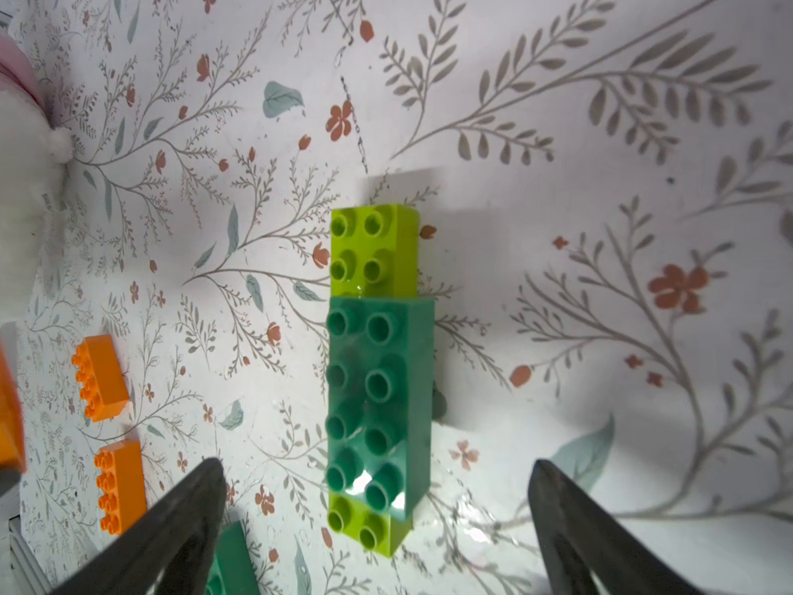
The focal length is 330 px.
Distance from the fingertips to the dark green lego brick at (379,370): 0.03 m.
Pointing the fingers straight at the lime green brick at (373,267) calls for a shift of 0.00 m to the left and 0.04 m up.
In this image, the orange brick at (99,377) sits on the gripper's left.
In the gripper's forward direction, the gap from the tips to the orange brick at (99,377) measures 0.16 m.
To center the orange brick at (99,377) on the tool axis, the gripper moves 0.24 m to the left and 0.10 m down.
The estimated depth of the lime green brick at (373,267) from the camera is 0.13 m.
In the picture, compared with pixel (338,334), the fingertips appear lower.
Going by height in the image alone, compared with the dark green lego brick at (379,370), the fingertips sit lower.
